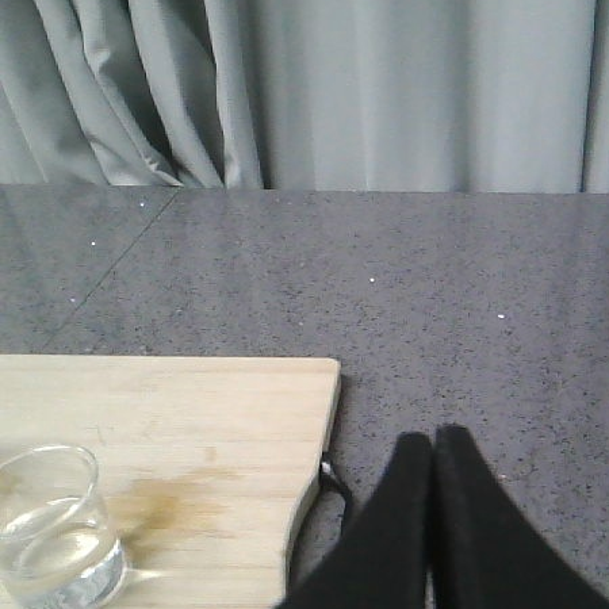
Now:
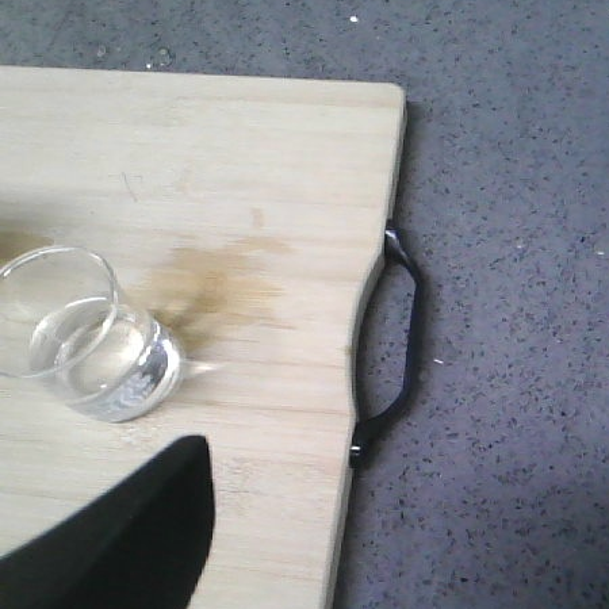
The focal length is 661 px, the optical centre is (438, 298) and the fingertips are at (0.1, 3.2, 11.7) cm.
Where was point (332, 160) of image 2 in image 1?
[278, 409]
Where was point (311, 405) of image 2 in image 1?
[246, 601]
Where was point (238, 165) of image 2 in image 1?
[198, 416]
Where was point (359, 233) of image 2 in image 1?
[298, 460]
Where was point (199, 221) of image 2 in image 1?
[159, 458]
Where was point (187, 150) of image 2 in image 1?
[155, 408]
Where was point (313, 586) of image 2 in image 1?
out of view
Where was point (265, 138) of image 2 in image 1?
[223, 397]
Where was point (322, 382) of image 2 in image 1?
[257, 581]
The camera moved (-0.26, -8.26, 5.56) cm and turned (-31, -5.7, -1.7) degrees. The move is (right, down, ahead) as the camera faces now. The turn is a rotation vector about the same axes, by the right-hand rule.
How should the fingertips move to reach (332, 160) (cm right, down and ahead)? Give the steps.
Same point in image 1: (278, 409)
Lens distortion: small
Without the rotation = (278, 409) rotated by (31, 5.7, 1.7) degrees = (342, 35)
Parallax in y = 35 - 160 = -125 px
Pixels from centre = 35 - 298 = -263 px
Depth = (focal length · move down - pixels from centre · move ahead) / parallax = (661 · (-8.26) - (-263) · 5.56) / (-125) = (-5459.86 - (-1462.28)) / (-125) = -3997.58 / (-125) = 32.0 cm
Right of the camera = (x - centre x) · depth / focal length = (332 - 438) · 32.0 / 661 = -5.1 cm
Down from the camera = (y - centre y) · depth / focal length = (160 - 298) · 32.0 / 661 = -6.7 cm
Offset = (right, down, depth) - fingertips = (-5.1, -6.7, 32.0) - (0.1, 3.2, 11.7) = (-5.2, -9.9, 20.3) cm
Between the fingers? no
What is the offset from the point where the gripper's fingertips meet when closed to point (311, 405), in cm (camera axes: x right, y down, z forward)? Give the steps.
Same point in image 1: (246, 601)
Lens distortion: small
Without the rotation = (246, 601) rotated by (31, 5.7, 1.7) degrees = (327, 217)
Parallax in y = 217 - 405 = -188 px
Pixels from centre = 217 - 298 = -81 px
Depth = (focal length · move down - pixels from centre · move ahead) / parallax = (661 · (-8.26) - (-81) · 5.56) / (-188) = (-5459.86 - (-450.36)) / (-188) = -5009.5 / (-188) = 26.6 cm
Right of the camera = (x - centre x) · depth / focal length = (311 - 438) · 26.6 / 661 = -5.1 cm
Down from the camera = (y - centre y) · depth / focal length = (405 - 298) · 26.6 / 661 = 4.3 cm
Offset = (right, down, depth) - fingertips = (-5.1, 4.3, 26.6) - (0.1, 3.2, 11.7) = (-5.2, 1.1, 14.9) cm
Between the fingers? no
